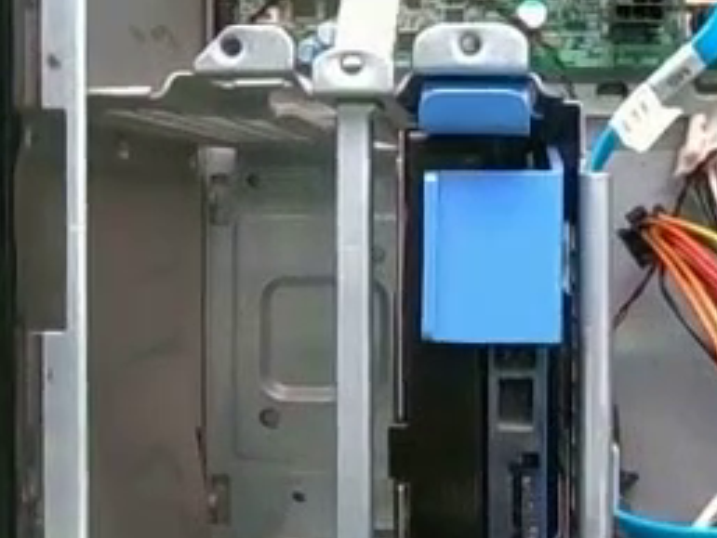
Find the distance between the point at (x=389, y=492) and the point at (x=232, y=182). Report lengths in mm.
170

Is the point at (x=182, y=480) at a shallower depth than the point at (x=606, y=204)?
No

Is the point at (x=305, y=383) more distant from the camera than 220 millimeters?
Yes

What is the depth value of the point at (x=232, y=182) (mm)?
331

